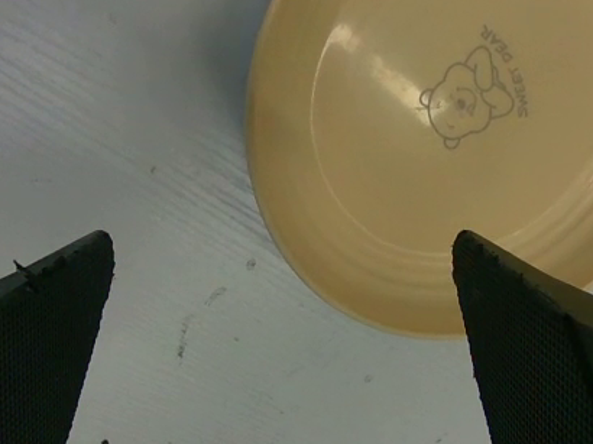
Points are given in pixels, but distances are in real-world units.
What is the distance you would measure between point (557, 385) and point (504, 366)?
22 millimetres

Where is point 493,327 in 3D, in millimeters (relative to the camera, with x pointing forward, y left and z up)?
(118, -41, -22)

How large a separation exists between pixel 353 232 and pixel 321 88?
0.06m

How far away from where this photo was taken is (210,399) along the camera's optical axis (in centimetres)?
28.4

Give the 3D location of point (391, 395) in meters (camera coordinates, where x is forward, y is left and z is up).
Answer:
(0.302, -0.050, -0.091)

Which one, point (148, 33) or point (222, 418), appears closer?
point (148, 33)

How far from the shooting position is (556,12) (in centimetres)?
22.1

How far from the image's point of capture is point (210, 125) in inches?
8.99

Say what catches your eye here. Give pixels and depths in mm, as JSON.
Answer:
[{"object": "orange-yellow plate", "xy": [486, 74], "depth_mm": 226}]

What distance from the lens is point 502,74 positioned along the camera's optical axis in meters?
0.23

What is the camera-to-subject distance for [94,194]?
23.2cm

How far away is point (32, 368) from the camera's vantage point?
10.7cm

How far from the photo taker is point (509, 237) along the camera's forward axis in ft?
0.85

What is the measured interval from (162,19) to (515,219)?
0.578 ft

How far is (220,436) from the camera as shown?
29.4 centimetres

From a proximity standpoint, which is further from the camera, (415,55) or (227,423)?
(227,423)

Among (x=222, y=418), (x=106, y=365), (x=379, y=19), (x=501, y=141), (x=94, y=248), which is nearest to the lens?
(x=94, y=248)

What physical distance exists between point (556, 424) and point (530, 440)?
1.2 cm
